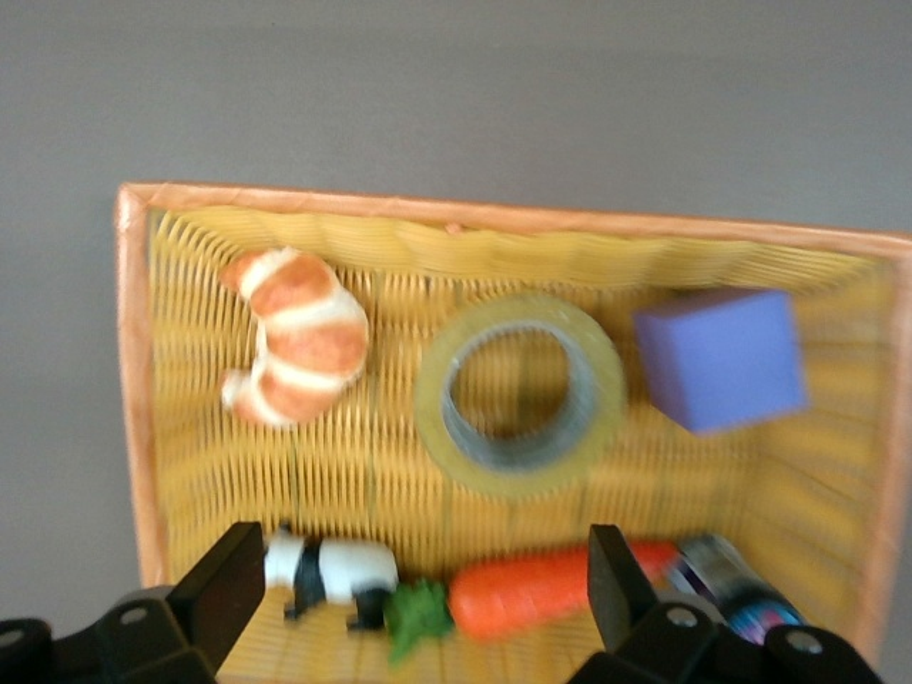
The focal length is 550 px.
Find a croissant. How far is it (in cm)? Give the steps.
Location: (311, 324)
Edge pixels: (292, 249), (295, 422)
Size in the image = √((295 - 292)² + (422 - 249)²) = 173 px
Physical size ≈ 9.3 cm
Depth = focal length · physical size / size in the image = 550 · 9.3 / 173 = 29.6 cm
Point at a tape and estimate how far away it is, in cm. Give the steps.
Location: (527, 463)
Edge pixels: (415, 394), (624, 394)
Size in the image = 624 - 415 = 209 px
Physical size ≈ 11.0 cm
Depth = focal length · physical size / size in the image = 550 · 11.0 / 209 = 28.9 cm
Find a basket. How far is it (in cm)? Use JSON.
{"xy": [802, 488], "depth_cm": 32.5}
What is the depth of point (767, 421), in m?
0.34
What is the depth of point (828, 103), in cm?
31.8
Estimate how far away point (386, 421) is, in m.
0.34
